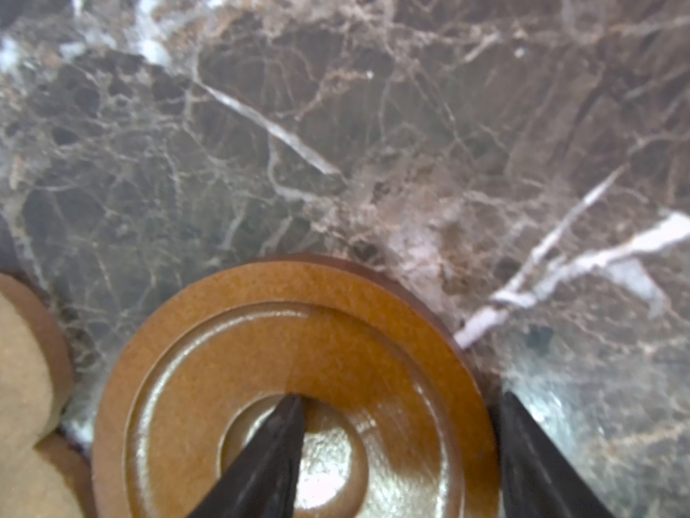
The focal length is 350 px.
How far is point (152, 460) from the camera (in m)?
0.09
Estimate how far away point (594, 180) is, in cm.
9.4
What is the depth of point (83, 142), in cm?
10.0
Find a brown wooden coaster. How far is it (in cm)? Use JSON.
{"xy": [280, 333], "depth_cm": 8.8}
